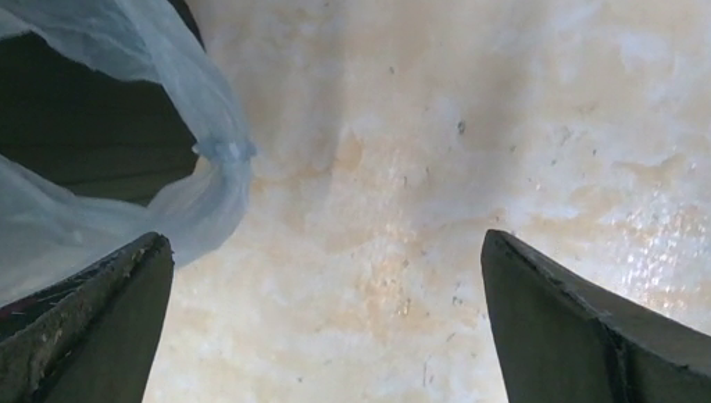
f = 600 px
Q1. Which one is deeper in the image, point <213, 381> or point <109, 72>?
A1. Point <213, 381>

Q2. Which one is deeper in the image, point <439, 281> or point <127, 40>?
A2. Point <439, 281>

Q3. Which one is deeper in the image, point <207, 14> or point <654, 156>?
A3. Point <207, 14>

